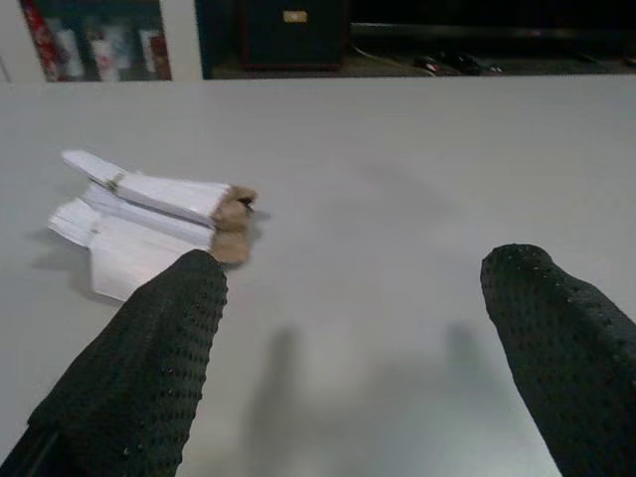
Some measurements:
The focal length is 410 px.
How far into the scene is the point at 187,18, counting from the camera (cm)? ~83.4 cm
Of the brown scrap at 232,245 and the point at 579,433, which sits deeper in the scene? The brown scrap at 232,245
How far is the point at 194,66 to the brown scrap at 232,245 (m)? ~0.783 m
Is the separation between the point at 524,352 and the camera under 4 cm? No
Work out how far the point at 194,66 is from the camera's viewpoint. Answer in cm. ~88.7 cm
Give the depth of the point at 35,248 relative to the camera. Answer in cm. ~26.6 cm
